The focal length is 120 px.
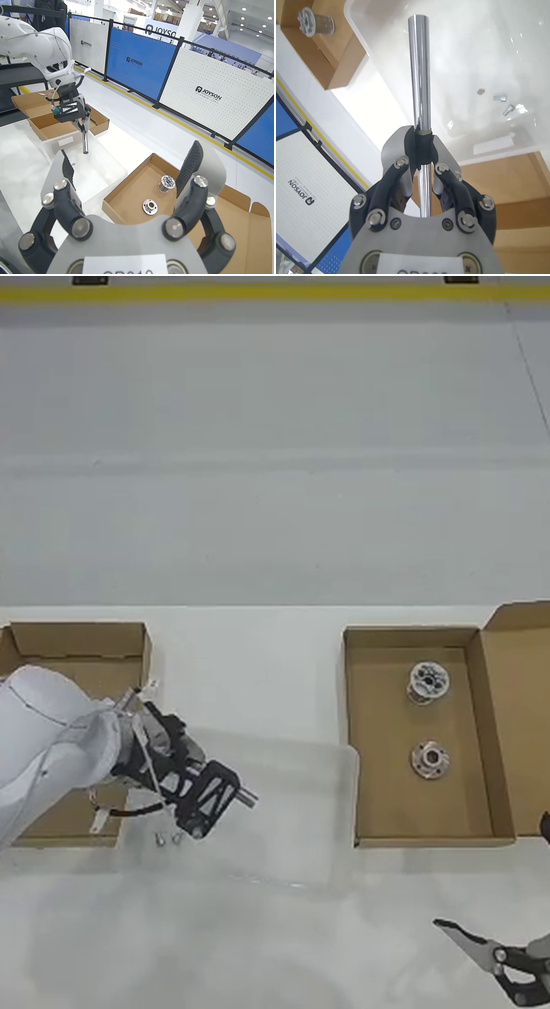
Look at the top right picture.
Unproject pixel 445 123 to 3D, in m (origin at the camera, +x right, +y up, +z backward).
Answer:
(0.074, 0.030, -0.279)

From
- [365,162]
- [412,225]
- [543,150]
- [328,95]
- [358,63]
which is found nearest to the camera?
[412,225]

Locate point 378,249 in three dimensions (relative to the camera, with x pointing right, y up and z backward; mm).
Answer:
(-15, -50, -52)

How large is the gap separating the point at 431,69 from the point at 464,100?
0.088 meters

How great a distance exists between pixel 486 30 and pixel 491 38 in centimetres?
1.3

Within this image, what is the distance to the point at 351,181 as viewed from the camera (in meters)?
1.715

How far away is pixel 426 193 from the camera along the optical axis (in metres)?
0.142

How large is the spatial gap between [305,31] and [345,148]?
143.3 centimetres

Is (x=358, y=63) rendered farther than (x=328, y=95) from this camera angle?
No

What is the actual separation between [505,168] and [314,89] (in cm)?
162.5

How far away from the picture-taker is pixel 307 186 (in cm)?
138.0

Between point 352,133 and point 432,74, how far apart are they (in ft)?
4.152

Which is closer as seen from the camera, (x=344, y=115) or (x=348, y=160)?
(x=344, y=115)

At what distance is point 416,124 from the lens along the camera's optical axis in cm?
12.0

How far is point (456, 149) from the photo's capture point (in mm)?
297

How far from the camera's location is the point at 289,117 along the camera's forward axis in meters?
1.546

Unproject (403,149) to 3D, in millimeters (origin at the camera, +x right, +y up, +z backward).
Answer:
(-8, -10, -101)

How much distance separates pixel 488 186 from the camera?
0.295 metres

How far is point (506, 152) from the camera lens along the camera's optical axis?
246mm

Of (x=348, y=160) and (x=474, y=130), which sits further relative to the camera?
(x=348, y=160)

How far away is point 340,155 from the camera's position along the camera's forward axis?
1.651 metres

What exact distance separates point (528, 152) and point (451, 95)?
190mm

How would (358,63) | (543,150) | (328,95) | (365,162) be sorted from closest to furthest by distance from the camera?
1. (543,150)
2. (358,63)
3. (328,95)
4. (365,162)
